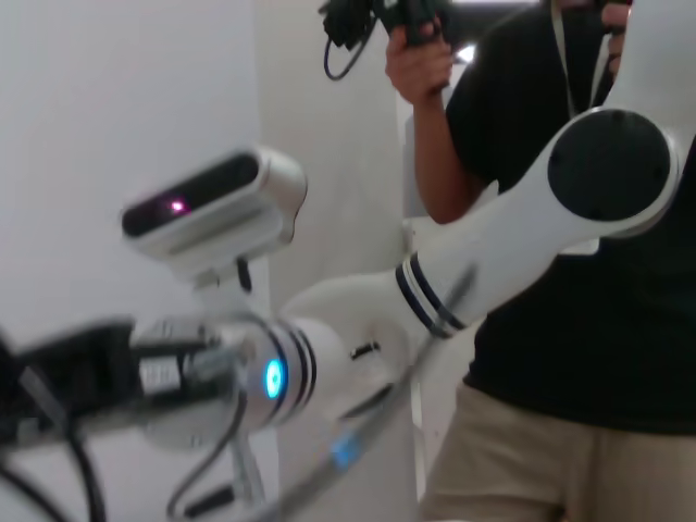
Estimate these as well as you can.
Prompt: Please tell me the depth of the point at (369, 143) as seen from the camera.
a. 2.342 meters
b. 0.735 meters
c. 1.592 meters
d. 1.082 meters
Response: c. 1.592 meters

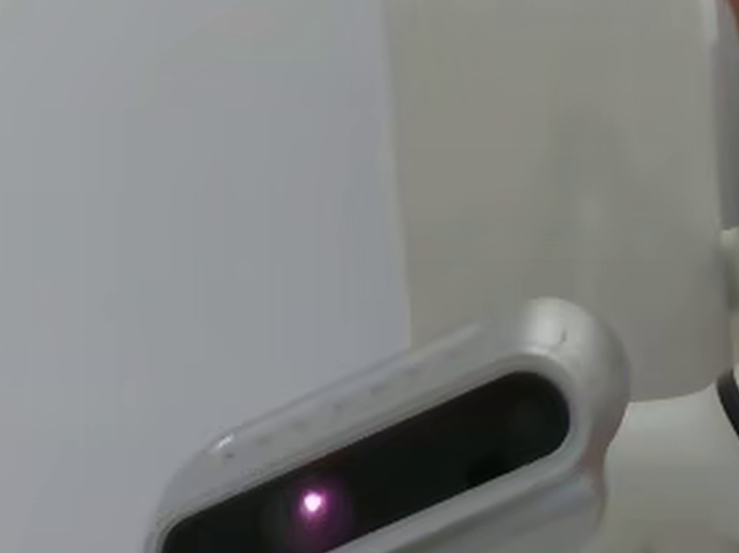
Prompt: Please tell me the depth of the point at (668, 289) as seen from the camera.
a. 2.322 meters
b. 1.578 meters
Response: b. 1.578 meters

